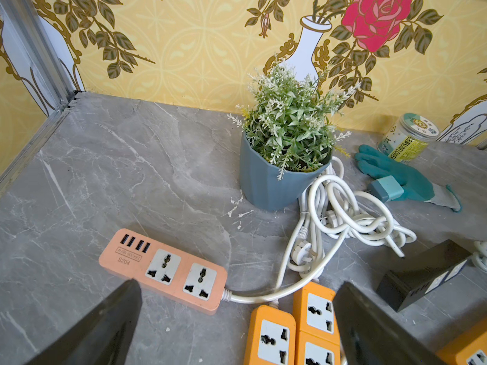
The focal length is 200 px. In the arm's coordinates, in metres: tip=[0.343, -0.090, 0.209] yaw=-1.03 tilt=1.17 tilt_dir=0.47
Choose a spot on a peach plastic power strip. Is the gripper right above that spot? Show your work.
Peach plastic power strip: at (161, 273)
Going straight down, the gripper lands at: (207, 333)
Error right in the image: about -0.063 m
Error up in the image: about 0.054 m
Image right, in the arm's axes = (cos(yaw), sin(yaw)) = (cos(-1.03), sin(-1.03)) = (0.515, -0.857)
Image up, in the arm's axes = (-sin(yaw), cos(yaw)) = (0.857, 0.515)
Move = error right * image right + error up * image up = -0.063 * (0.515, -0.857) + 0.054 * (0.857, 0.515) = (0.014, 0.082) m
Goal = tip + move = (0.343, -0.090) + (0.014, 0.082) = (0.357, -0.008) m
Length of the move = sqrt(0.014^2 + 0.082^2) = 0.083 m
Lined up (within 0.02 m)? 0.083 >= 0.02, so no
